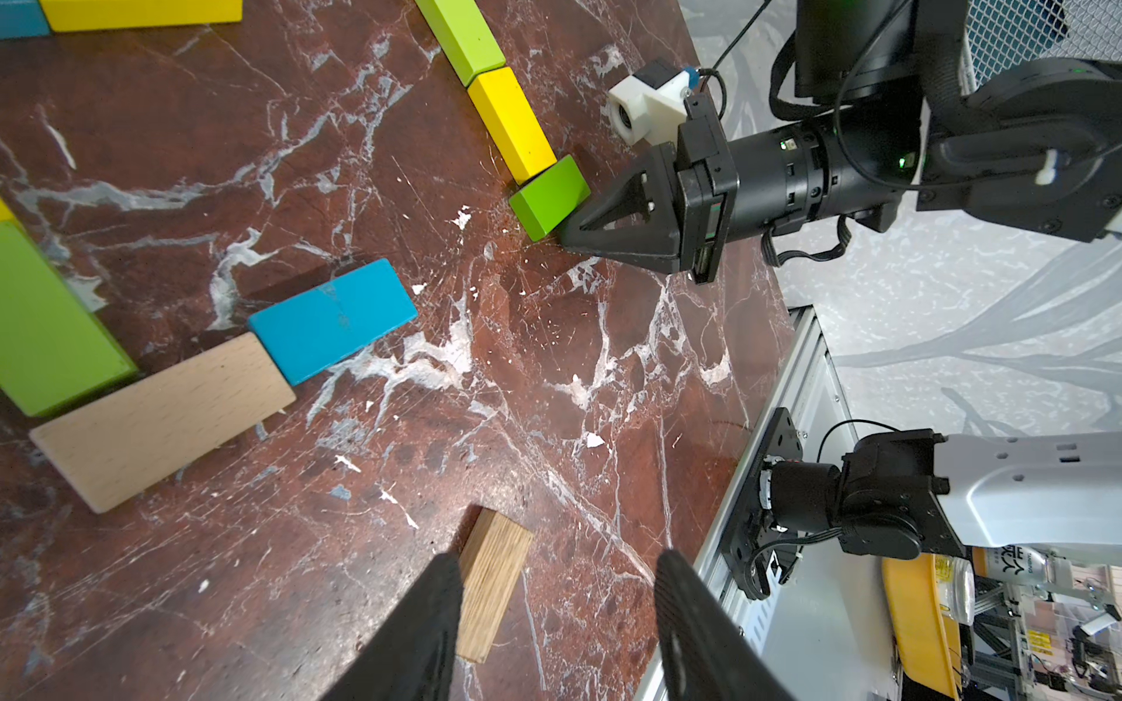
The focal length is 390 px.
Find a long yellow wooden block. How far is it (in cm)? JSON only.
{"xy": [513, 125], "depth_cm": 24.6}
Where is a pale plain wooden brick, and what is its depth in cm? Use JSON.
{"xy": [162, 419], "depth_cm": 13.0}
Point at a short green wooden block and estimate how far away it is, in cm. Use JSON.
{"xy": [550, 196], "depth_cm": 25.9}
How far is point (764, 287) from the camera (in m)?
0.50
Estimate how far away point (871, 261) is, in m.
0.54
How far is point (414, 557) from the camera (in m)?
0.19
